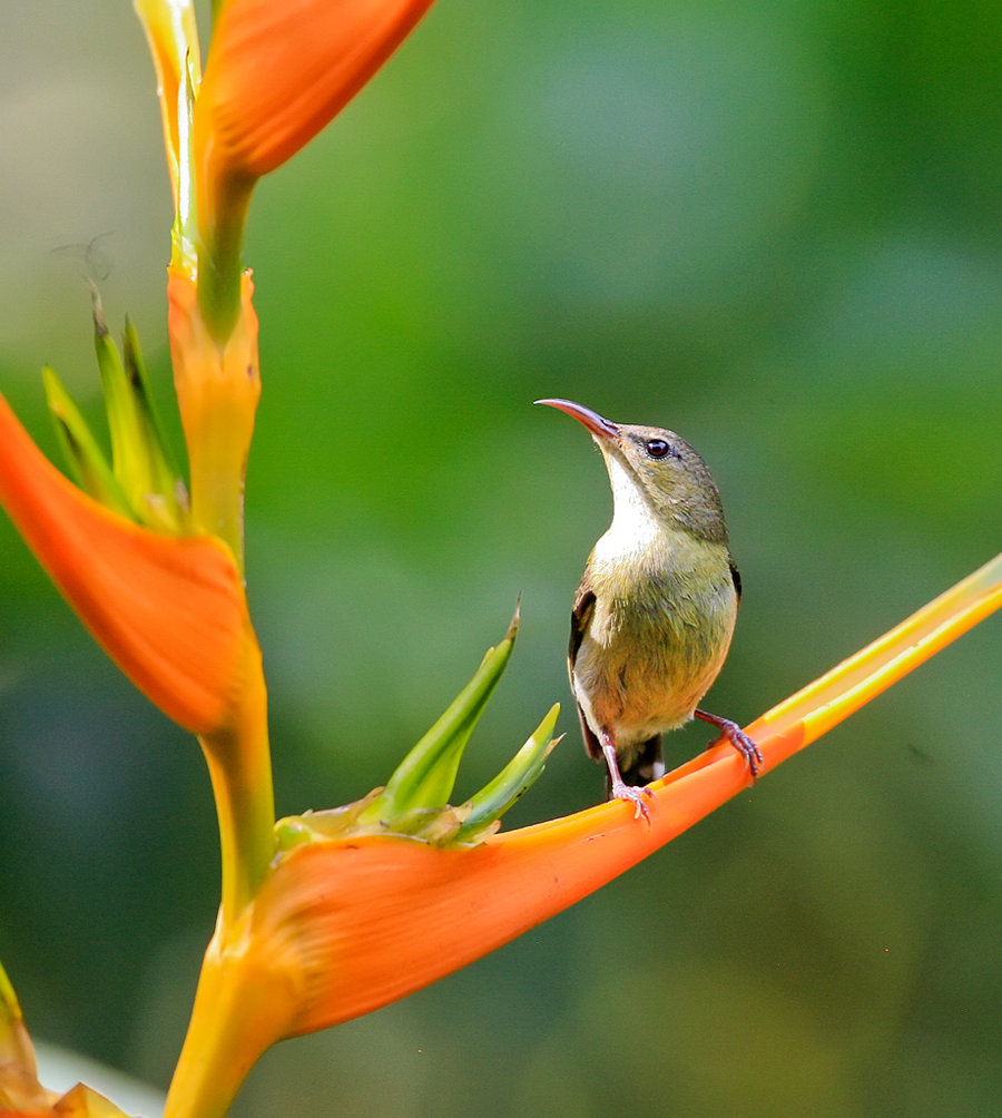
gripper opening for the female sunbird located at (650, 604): 29 millimetres
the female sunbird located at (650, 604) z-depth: 310 millimetres
